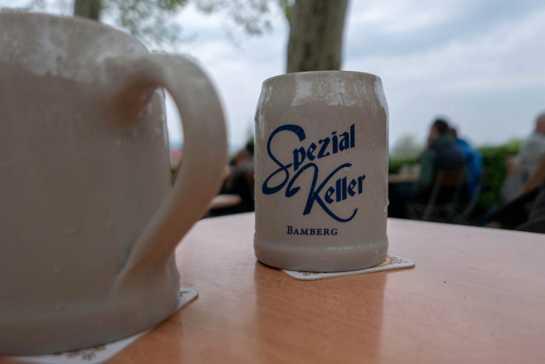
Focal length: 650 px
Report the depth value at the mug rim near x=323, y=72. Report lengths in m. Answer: I'd say 0.440 meters.
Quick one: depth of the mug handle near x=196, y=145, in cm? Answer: It's roughly 31.7 centimeters from the lens.
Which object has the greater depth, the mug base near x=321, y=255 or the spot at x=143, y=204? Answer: The mug base near x=321, y=255, I'd say.
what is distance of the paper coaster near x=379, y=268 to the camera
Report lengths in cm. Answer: The depth is 46.5 centimeters.
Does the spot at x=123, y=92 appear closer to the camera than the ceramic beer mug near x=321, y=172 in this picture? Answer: Yes
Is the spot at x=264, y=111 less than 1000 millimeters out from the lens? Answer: Yes
